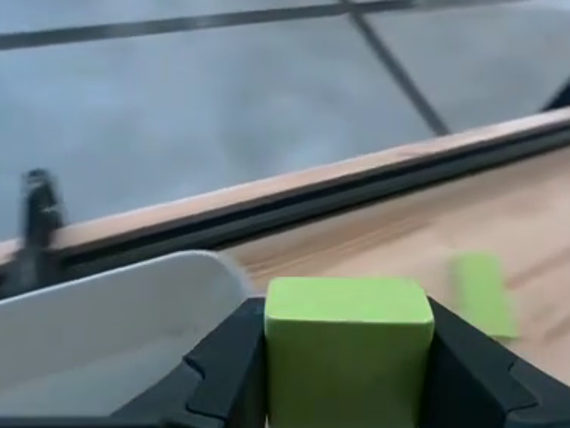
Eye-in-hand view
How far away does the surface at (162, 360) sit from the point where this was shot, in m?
I'd estimate 0.265 meters.
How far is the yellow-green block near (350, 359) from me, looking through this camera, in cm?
Close to 8.6 centimeters.
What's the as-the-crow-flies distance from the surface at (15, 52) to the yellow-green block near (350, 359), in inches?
About 68.7 inches.
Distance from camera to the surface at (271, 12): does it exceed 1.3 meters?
Yes
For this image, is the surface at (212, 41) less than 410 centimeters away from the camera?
Yes
